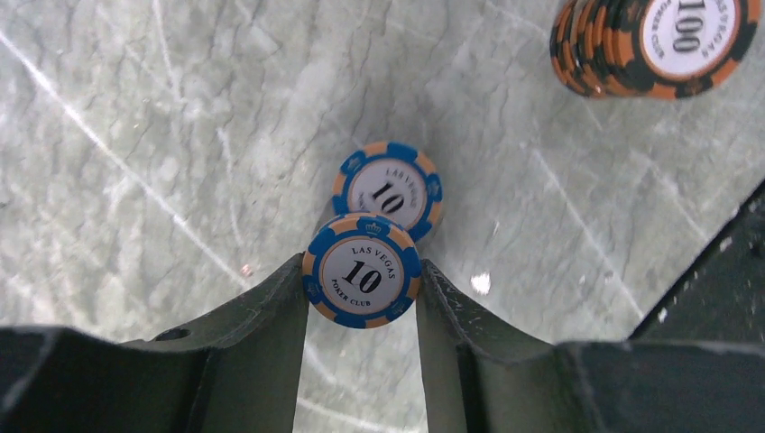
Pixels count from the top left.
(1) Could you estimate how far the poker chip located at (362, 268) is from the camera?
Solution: 12.7 centimetres
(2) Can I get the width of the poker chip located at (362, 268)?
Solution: 3.9 centimetres
